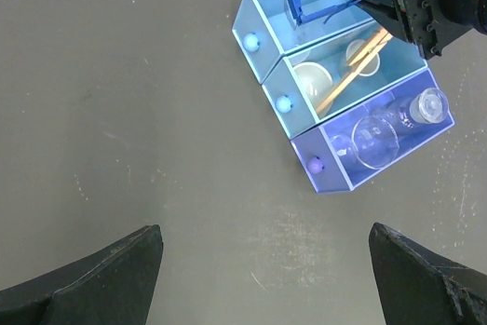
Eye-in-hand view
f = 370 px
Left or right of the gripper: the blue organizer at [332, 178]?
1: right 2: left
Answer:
1
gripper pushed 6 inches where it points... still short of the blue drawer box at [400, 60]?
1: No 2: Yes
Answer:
2
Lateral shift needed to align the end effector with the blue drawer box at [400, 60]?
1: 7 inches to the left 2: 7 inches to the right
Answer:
2
